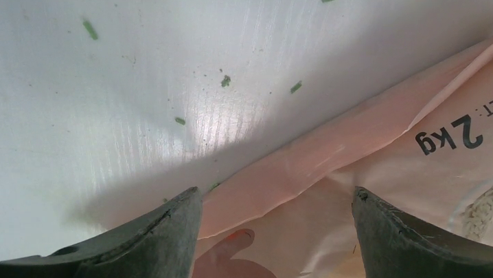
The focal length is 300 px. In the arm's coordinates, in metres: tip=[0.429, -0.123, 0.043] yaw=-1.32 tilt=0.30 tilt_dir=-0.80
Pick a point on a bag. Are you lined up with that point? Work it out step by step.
Bag: at (437, 144)
Spot straight below the gripper: (276, 192)
Offset right in the image: about 0.072 m
Offset up in the image: about 0.028 m
Image right, in the arm's axes = (cos(yaw), sin(yaw)) = (cos(-1.32), sin(-1.32)) = (0.248, -0.969)
Image up, in the arm's axes = (-sin(yaw), cos(yaw)) = (0.969, 0.248)
Move = offset right * image right + offset up * image up = 0.072 * (0.248, -0.969) + 0.028 * (0.969, 0.248) = (0.045, -0.063) m
New position = tip + move = (0.429, -0.123) + (0.045, -0.063) = (0.474, -0.186) m
Length of the move = sqrt(0.045^2 + (-0.063)^2) = 0.077 m
Lined up (within 0.02 m)? 0.077 >= 0.02, so no
